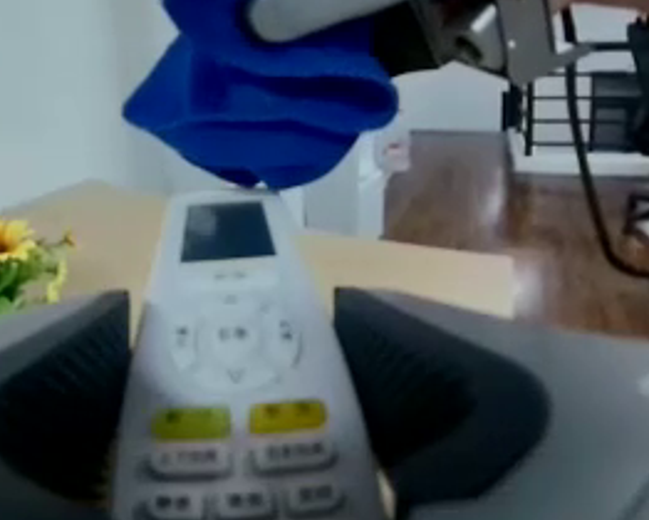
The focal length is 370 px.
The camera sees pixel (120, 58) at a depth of 32.5 inches.
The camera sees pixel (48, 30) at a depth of 23.9 inches.
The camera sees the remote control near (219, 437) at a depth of 3.5 inches.
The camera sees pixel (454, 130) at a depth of 140.2 inches.
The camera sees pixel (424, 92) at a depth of 136.0 inches.
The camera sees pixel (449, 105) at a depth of 135.9 inches.
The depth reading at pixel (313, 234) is 23.6 inches.
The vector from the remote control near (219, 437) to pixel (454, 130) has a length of 153.8 inches.
